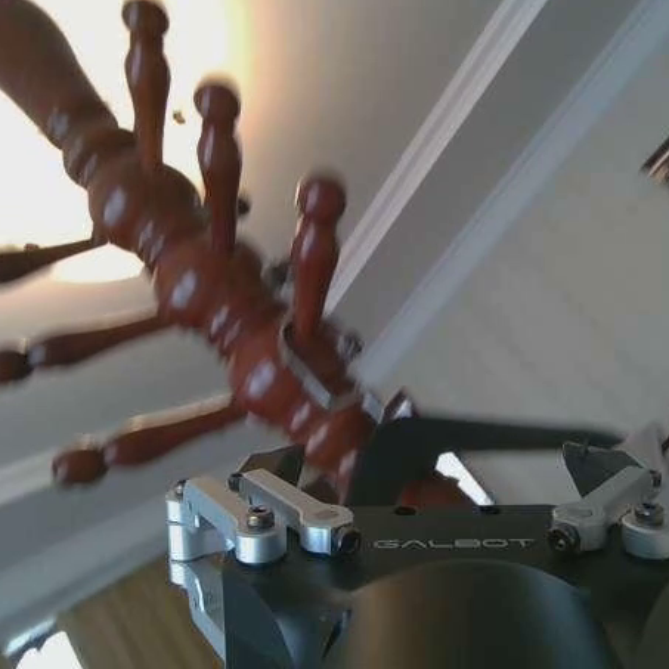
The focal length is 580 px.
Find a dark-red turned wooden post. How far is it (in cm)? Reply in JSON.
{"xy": [216, 99], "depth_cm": 34.3}
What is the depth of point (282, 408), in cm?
38.7
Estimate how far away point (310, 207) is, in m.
0.326
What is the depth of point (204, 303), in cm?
40.9
